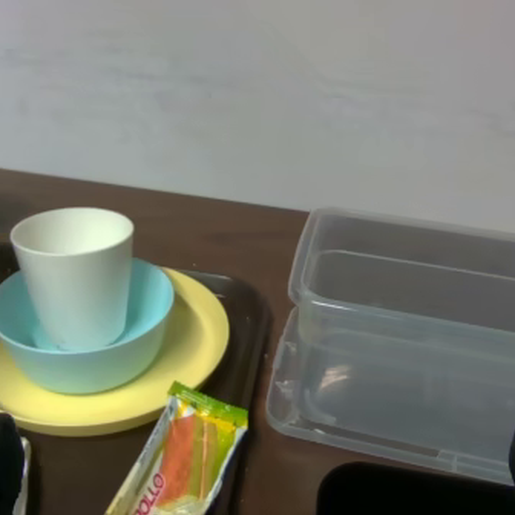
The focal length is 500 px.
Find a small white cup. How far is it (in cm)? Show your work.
Location: (88, 316)
Endpoints: (25, 279), (129, 279)
Apparent size = 129 − 25 = 104 px
Real size ≈ 6.3 cm
Distance from the camera = focal length × real size / apparent size = 500 × 6.3 / 104 = 30.3 cm
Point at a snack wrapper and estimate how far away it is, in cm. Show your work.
Location: (170, 489)
Endpoints: (136, 465), (209, 505)
Apparent size = √((209 − 136)² + (505 − 465)²) = 83 px
Real size ≈ 4.3 cm
Distance from the camera = focal length × real size / apparent size = 500 × 4.3 / 83 = 25.9 cm
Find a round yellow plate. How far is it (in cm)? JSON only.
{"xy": [104, 413], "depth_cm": 30.6}
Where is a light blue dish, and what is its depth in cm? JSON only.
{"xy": [71, 373], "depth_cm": 29.9}
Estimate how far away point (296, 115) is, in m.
0.56
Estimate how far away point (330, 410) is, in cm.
30.7
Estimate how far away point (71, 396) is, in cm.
31.6
